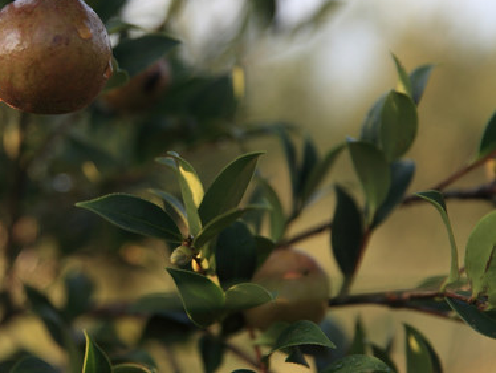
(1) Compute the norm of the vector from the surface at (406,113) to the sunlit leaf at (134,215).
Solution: 11.4 centimetres
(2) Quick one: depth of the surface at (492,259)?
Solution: 32.1 centimetres
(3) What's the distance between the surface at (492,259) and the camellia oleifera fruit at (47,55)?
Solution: 15.6 centimetres
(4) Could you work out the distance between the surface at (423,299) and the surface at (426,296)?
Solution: 0.5 centimetres
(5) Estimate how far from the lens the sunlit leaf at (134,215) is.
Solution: 31.6 centimetres
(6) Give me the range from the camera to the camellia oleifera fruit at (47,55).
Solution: 29.1 centimetres
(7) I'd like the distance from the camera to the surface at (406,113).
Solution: 36.3 centimetres
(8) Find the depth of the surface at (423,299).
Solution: 35.4 centimetres
